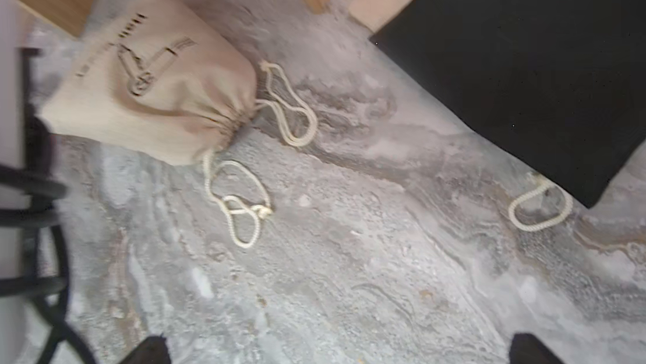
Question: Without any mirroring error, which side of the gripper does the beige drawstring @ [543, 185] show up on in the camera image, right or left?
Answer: right

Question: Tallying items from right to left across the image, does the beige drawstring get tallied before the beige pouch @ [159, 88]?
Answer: yes

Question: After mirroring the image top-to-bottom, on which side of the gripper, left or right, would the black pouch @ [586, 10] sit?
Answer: right

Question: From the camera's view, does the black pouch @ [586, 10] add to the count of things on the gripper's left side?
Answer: no

